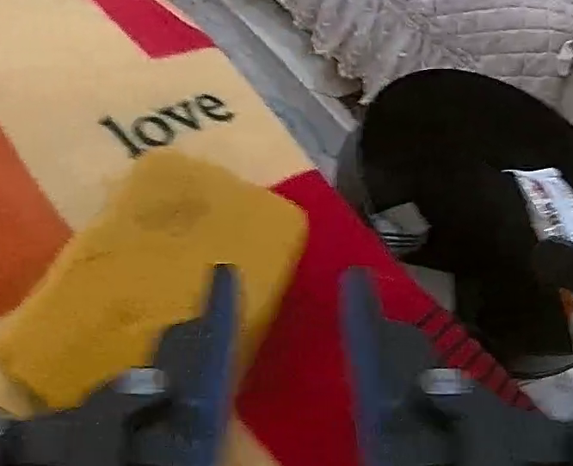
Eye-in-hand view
what is distance of the point at x=452, y=239 to the camera
Report lengths in m. Answer in a sentence.
Answer: Looking through the camera, the point at x=452, y=239 is about 0.418m away.
Depth of the point at x=220, y=173 from the viewer in m? Answer in a sentence.
Answer: The point at x=220, y=173 has a depth from the camera of 0.173m.
Say the depth of the point at x=473, y=191. Report lengths in m. Answer in a sentence.
Answer: Measured from the camera, the point at x=473, y=191 is 0.388m away.
What's the spatial distance between the point at x=220, y=173 and the point at x=87, y=108 in m? Answer in a sentence.
Answer: The Euclidean distance from the point at x=220, y=173 to the point at x=87, y=108 measures 0.079m.
For the log: distance between the point at x=299, y=148 and the point at x=157, y=434 in m? Answer in a sentence.
Answer: Taking depth into account, the point at x=299, y=148 and the point at x=157, y=434 are 0.179m apart.
I'm wondering how far the point at x=52, y=77 is from the point at x=473, y=191. Report lengths in m. Answer in a sentence.
Answer: The point at x=52, y=77 lies at a distance from the point at x=473, y=191 of about 0.306m.
